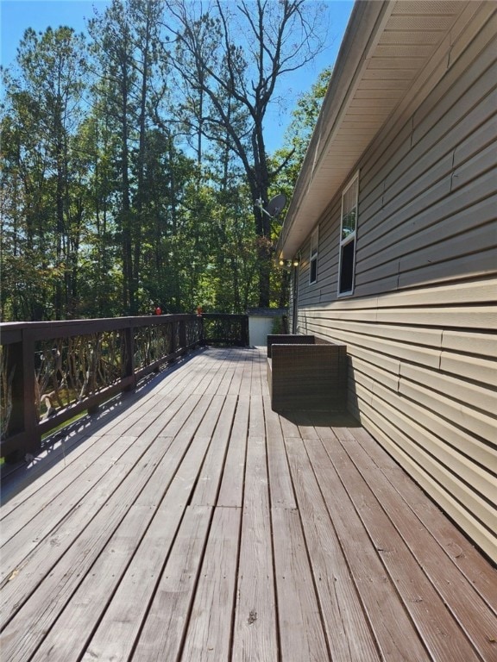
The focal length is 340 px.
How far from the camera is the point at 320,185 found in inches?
159

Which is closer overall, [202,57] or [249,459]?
[249,459]

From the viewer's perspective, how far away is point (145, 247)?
46.1 feet

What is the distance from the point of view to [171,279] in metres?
13.4

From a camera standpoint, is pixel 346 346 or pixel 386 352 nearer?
pixel 386 352

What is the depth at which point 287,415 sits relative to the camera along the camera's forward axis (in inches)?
125

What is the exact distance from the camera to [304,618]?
1.08 m

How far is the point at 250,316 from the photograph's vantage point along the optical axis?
32.6ft

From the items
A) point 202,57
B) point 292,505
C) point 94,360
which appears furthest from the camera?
point 202,57

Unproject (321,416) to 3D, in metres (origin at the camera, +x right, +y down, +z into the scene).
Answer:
(0.69, 0.81, 3.17)

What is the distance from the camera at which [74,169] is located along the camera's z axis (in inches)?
544

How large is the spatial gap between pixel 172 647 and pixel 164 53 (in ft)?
61.0

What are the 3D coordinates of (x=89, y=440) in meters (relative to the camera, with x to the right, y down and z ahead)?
(-1.20, 0.83, 2.52)

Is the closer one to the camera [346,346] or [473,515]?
[473,515]

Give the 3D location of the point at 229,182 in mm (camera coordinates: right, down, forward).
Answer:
(-829, -6649, 15000)

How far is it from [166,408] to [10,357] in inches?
62.1

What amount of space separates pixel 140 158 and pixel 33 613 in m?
15.4

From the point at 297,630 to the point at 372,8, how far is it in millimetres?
2520

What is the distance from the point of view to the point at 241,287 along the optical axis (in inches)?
576

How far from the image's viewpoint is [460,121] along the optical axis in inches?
64.4

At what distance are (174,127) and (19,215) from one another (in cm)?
769

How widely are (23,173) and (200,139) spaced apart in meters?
7.79

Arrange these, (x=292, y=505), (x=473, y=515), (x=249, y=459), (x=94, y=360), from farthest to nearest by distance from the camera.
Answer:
1. (x=94, y=360)
2. (x=249, y=459)
3. (x=292, y=505)
4. (x=473, y=515)
